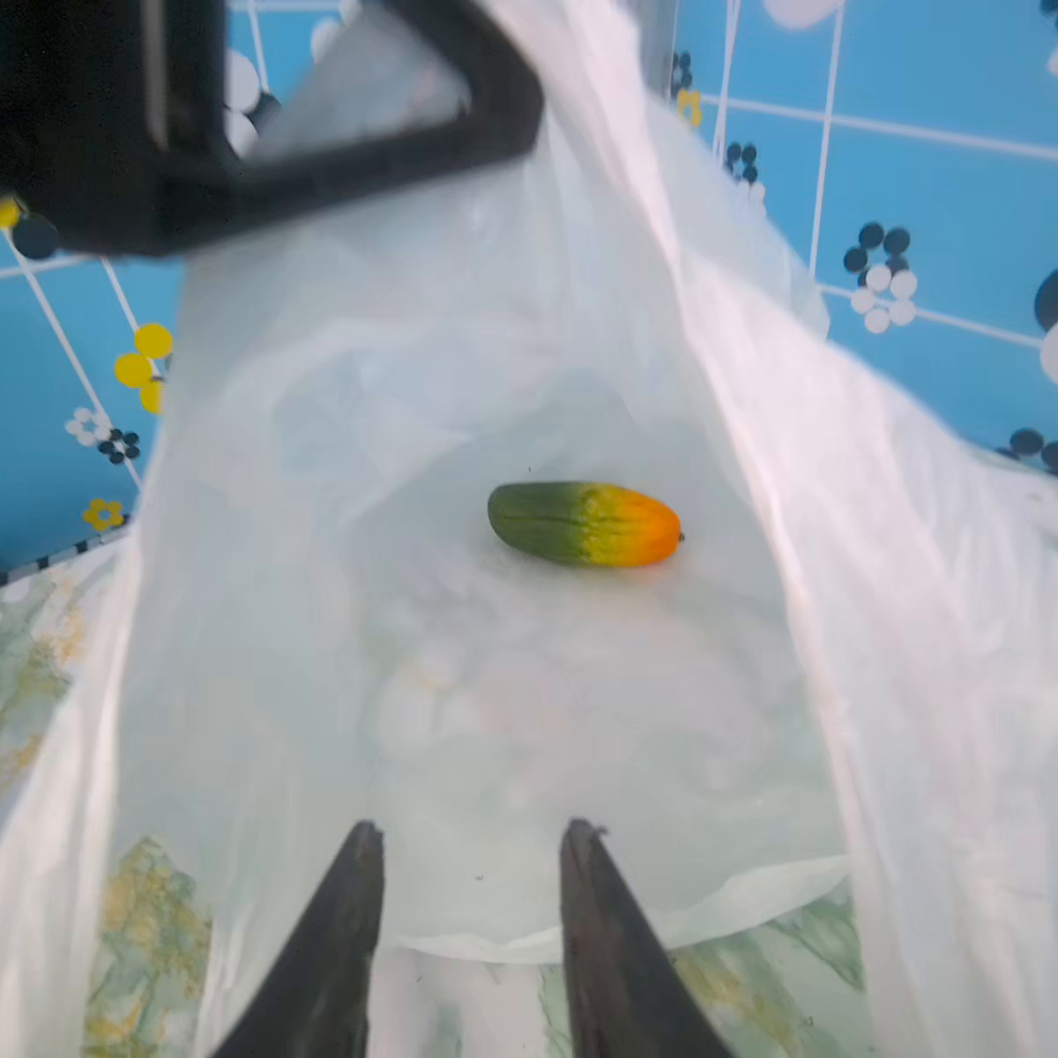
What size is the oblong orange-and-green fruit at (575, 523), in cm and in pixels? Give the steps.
Real span ≈ 12.3 cm
Endpoints: (490, 521), (680, 526)
Span in the image = sqrt((680 - 490)^2 + (526 - 521)^2) = 190 px
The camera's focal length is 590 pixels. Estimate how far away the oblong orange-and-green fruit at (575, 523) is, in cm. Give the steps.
Distance from the camera = focal length * real span / span in the image = 590 * 12.3 / 190 = 38.2 cm
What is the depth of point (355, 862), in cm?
7.9
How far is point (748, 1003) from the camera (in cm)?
23.0
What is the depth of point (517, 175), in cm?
11.8
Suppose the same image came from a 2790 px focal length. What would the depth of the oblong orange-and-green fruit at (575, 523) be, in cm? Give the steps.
Distance from the camera = focal length * real span / span in the image = 2790 * 12.3 / 190 = 180.6 cm
